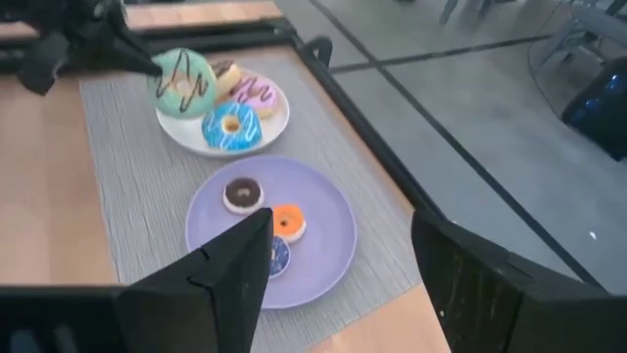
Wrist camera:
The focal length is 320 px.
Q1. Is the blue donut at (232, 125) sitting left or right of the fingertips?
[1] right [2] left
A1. 2

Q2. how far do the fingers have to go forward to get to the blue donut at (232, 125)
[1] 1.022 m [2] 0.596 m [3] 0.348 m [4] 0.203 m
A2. 3

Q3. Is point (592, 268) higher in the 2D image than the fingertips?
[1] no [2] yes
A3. 1

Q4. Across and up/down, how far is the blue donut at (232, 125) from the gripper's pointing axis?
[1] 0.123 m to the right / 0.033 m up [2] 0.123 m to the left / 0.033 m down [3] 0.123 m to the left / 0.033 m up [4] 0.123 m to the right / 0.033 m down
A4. 2

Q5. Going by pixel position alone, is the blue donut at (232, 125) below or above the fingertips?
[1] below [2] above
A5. 2

